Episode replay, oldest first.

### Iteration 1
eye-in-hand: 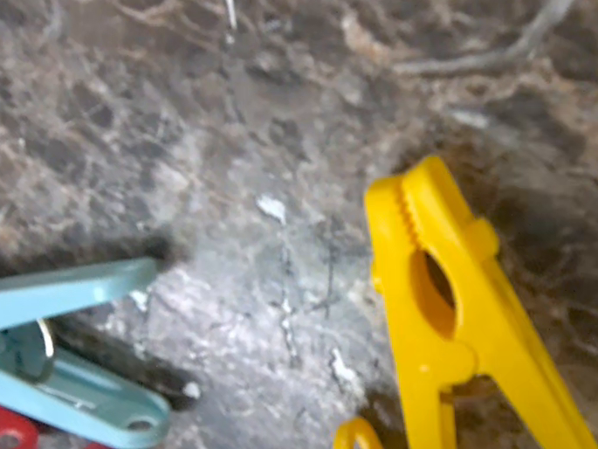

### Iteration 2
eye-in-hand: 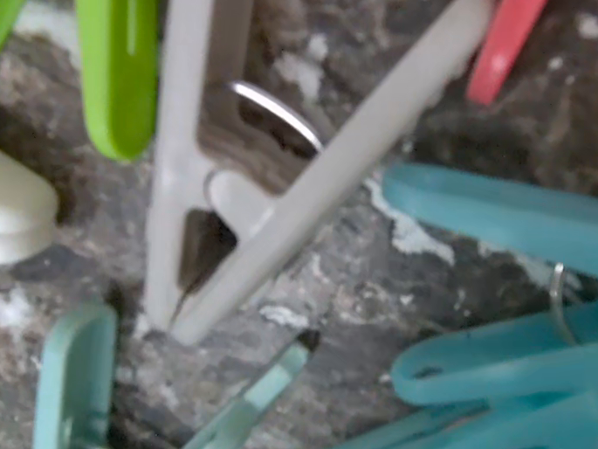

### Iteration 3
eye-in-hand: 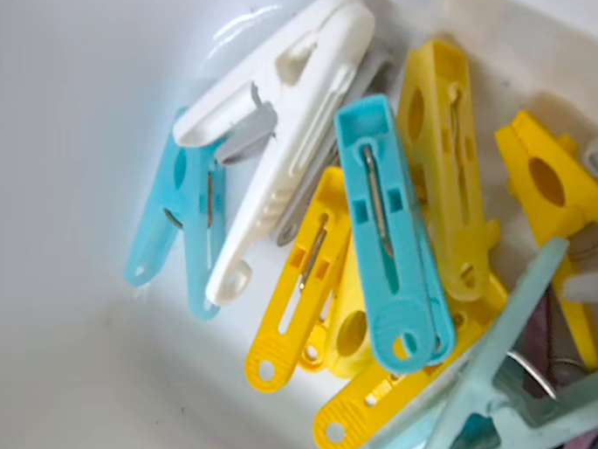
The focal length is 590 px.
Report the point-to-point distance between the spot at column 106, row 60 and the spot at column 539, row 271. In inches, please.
about 4.6 inches
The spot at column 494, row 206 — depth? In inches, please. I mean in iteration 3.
about 5.5 inches
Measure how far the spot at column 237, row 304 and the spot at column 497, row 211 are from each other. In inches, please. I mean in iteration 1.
about 1.8 inches
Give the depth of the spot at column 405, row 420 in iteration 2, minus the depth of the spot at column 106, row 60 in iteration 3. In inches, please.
-2.9 inches
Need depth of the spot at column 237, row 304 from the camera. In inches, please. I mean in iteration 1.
about 4.0 inches
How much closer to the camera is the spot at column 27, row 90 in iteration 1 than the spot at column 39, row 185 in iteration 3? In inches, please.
2.3 inches
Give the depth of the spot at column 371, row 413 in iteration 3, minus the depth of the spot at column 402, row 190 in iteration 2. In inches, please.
2.7 inches
